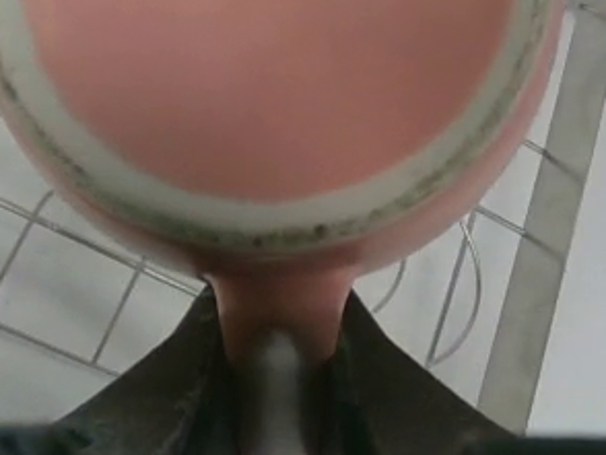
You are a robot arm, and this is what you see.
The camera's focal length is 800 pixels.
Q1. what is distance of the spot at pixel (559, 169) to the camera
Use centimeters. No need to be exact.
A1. That's 34 cm.

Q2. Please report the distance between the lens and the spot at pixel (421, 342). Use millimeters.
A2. Somewhere near 350 mm.

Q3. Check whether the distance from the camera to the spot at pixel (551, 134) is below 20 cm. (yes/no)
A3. no

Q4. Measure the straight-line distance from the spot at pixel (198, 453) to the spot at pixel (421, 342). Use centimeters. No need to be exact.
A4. 29 cm

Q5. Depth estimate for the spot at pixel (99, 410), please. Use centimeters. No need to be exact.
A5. The depth is 8 cm.

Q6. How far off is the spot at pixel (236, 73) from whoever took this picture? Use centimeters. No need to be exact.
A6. It's 8 cm away.

